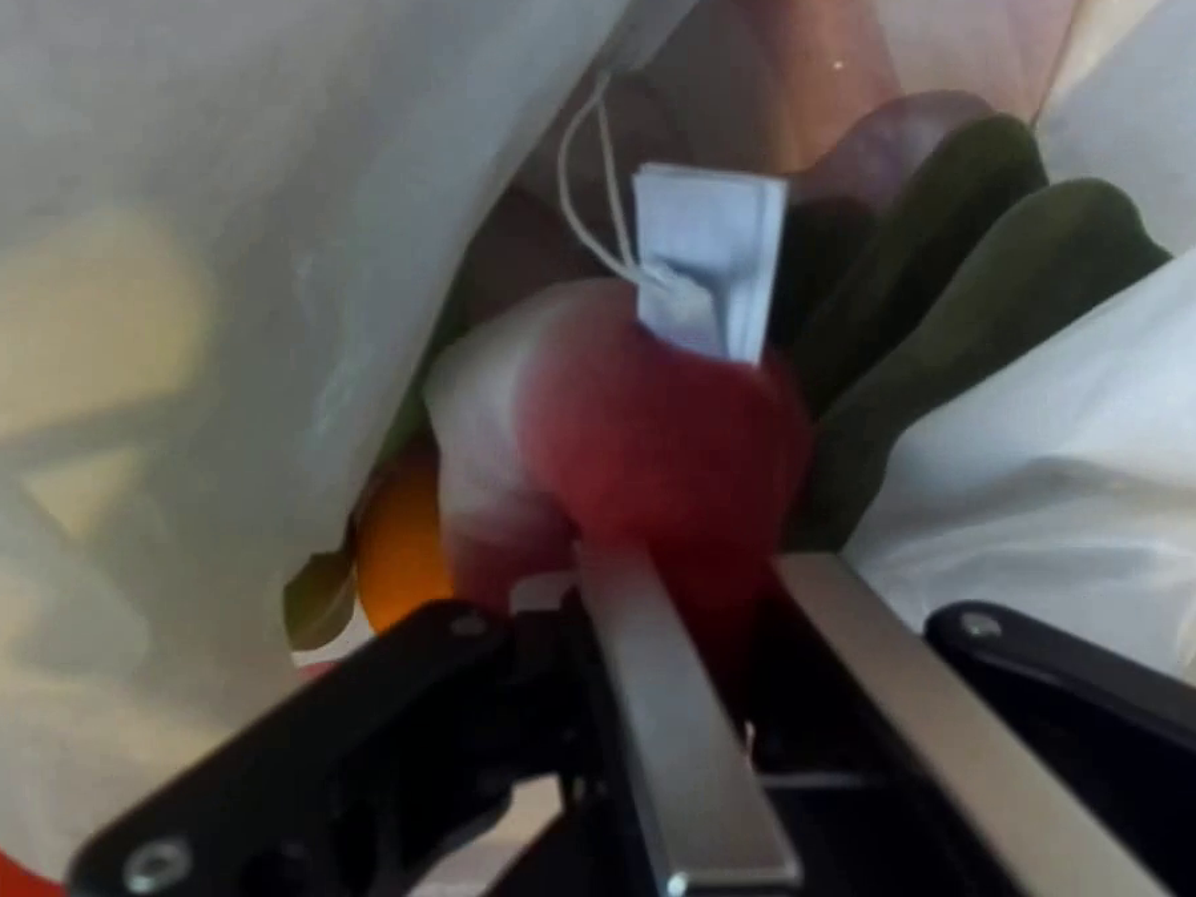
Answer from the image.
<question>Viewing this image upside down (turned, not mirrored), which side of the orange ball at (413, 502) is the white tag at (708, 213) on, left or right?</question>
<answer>left</answer>
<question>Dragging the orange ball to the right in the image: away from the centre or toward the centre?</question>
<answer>toward the centre</answer>
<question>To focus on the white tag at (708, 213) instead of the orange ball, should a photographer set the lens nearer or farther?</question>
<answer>nearer</answer>
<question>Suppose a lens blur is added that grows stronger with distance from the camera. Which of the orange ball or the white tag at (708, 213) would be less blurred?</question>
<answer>the white tag</answer>
